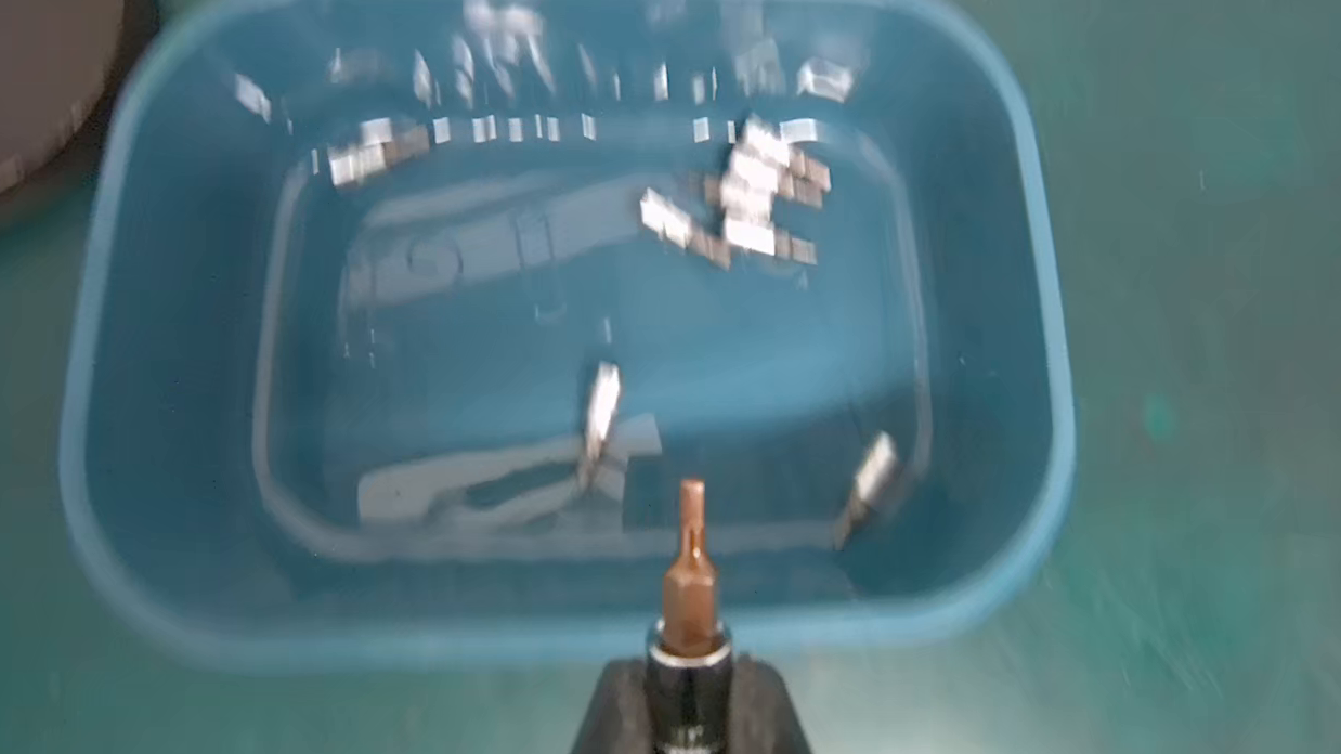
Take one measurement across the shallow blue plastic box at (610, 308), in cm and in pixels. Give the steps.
Real size ≈ 23.7 cm
Edge pixels: (74, 325), (1057, 294)
Size in pixels = √((1057 − 74)² + (325 − 294)²) = 983 px
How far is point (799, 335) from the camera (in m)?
0.241
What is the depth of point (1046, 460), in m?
0.177
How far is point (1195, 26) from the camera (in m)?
0.277
